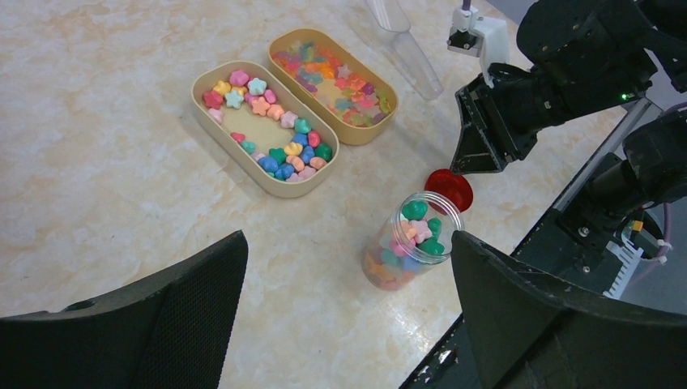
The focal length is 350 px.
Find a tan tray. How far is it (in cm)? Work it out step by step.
Position in the image: (263, 131)
Edges: (233, 158), (293, 94)
Apparent size = √((293 - 233)² + (158 - 94)²) = 88 px
Physical size ≈ 11.0 cm
Distance = focal length · physical size / apparent size = 350 · 11.0 / 88 = 43.8 cm
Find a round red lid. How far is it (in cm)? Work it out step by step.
Position in the image: (450, 184)
Edges: (430, 174), (473, 200)
Apparent size = √((473 - 430)² + (200 - 174)²) = 50 px
Physical size ≈ 6.5 cm
Distance = focal length · physical size / apparent size = 350 · 6.5 / 50 = 45.5 cm
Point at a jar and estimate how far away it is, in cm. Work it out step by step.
Position in the image: (399, 259)
Edges: (385, 221), (438, 263)
Apparent size = √((438 - 385)² + (263 - 221)²) = 68 px
Physical size ≈ 6.0 cm
Distance = focal length · physical size / apparent size = 350 · 6.0 / 68 = 30.9 cm
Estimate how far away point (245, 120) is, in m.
0.447
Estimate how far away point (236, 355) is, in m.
0.327
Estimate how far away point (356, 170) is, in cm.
45.3
